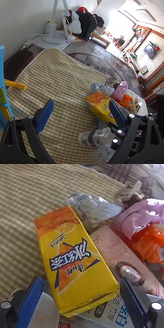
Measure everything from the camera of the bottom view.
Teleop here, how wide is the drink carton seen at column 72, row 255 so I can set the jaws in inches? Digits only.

2.2

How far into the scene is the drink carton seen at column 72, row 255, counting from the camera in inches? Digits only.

5.1

